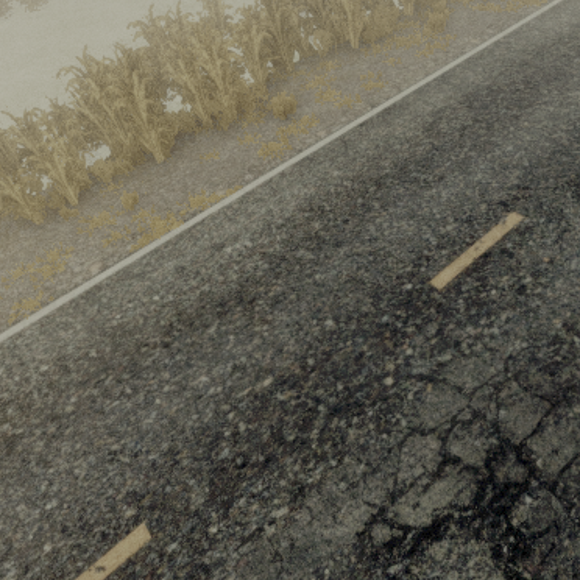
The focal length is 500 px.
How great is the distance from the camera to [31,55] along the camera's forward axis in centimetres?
1611

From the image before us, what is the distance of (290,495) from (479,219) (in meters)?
4.35

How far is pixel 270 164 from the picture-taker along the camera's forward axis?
8.84 m

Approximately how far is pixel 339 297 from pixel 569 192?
3710 millimetres

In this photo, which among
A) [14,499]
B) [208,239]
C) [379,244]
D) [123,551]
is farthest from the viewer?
[208,239]

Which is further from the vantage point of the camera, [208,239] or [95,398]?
[208,239]

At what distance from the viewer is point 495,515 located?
15.5 ft

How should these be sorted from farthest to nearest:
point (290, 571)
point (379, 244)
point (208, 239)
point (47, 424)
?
1. point (208, 239)
2. point (379, 244)
3. point (47, 424)
4. point (290, 571)

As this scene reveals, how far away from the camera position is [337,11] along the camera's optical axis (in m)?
10.8

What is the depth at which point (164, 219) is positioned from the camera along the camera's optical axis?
8381mm

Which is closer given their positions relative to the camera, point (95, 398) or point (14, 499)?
point (14, 499)

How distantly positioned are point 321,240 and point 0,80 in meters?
13.8

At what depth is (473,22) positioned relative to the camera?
36.9ft

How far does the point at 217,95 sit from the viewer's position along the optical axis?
31.6ft

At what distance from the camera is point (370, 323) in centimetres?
611

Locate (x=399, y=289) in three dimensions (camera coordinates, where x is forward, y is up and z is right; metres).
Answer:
(6.35, 0.05, 1.41)

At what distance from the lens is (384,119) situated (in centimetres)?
894

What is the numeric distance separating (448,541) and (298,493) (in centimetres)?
139

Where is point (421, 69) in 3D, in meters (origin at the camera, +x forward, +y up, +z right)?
(10.20, 4.81, 2.87)

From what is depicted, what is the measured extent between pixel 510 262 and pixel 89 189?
291 inches

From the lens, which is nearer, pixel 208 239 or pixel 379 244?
pixel 379 244

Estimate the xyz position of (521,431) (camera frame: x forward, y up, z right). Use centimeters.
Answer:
(510, -135, 230)

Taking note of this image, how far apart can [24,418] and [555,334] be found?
6.18 meters
